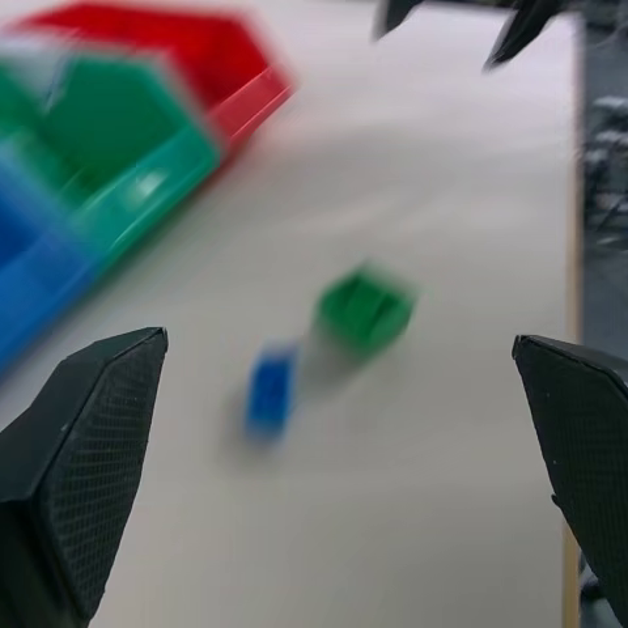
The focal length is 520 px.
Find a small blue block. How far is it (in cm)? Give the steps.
Position in the image: (272, 378)
Edge pixels: (250, 390), (292, 395)
Apparent span = √((292 - 250)² + (395 - 390)²) = 42 px
True span ≈ 1.5 cm
Depth = focal length · true span / apparent span = 520 · 1.5 / 42 = 18.6 cm
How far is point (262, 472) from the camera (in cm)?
16.9
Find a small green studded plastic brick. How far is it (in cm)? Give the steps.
Position in the image: (365, 308)
Edge pixels: (331, 285), (402, 330)
Apparent span = √((402 - 331)² + (330 - 285)²) = 84 px
True span ≈ 3.6 cm
Depth = focal length · true span / apparent span = 520 · 3.6 / 84 = 22.3 cm
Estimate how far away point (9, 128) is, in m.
0.306
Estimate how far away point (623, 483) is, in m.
0.068
